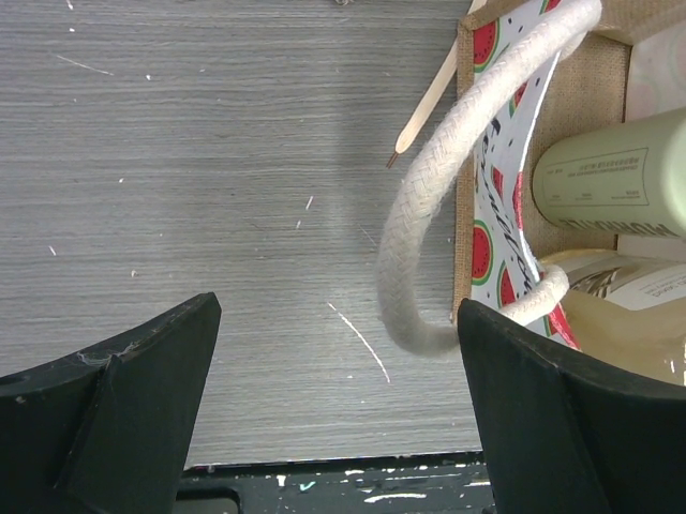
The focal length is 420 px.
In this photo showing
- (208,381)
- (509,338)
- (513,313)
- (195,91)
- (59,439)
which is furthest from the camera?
(208,381)

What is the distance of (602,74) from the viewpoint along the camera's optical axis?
12.09 inches

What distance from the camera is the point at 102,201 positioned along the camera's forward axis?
0.29 meters

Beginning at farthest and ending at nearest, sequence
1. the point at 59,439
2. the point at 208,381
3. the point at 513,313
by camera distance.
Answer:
the point at 208,381 > the point at 513,313 > the point at 59,439

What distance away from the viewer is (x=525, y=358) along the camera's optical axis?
0.312ft

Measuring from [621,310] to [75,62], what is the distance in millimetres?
362

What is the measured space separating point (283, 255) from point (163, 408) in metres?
0.20

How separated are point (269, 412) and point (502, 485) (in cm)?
23.8

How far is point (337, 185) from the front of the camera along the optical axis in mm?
303

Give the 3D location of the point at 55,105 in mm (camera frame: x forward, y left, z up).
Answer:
(280, 194, 104)

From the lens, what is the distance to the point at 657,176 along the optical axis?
20.2 centimetres

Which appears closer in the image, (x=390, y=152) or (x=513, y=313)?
(x=513, y=313)

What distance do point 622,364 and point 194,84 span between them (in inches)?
11.93

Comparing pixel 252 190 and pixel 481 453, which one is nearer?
pixel 252 190

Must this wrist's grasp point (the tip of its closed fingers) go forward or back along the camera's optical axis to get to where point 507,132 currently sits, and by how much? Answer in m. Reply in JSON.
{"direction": "forward", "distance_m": 0.024}

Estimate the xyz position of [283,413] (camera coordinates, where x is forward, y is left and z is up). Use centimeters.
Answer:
(31.9, 4.5, -11.8)

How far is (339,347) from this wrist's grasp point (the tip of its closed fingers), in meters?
0.17

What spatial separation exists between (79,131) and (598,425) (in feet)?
1.08

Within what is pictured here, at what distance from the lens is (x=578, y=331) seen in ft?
0.73

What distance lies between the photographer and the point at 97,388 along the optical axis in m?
0.08

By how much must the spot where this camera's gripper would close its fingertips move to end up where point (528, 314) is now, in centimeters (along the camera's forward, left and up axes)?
(0.2, -7.0, -0.3)

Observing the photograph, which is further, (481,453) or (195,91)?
(481,453)

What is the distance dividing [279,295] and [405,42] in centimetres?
20.2

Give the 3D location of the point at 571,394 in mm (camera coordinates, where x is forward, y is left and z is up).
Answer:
(77, -42, -25)

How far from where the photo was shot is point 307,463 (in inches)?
12.84

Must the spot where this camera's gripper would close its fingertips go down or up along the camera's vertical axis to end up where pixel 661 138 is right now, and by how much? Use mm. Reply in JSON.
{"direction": "up", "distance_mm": 75}

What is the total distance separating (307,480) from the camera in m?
0.33
